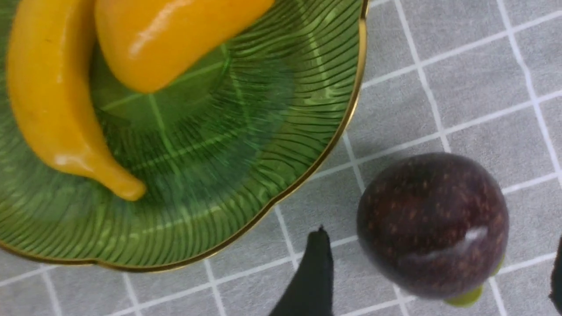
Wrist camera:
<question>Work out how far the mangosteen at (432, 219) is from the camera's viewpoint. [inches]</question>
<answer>6.1 in</answer>
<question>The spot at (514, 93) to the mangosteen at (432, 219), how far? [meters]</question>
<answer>0.097 m</answer>
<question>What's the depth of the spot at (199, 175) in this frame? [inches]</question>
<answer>8.8 in</answer>
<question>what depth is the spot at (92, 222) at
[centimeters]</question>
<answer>21.6 cm</answer>
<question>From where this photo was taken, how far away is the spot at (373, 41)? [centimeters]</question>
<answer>21.3 cm</answer>
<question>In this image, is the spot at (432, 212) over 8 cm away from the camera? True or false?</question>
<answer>true</answer>
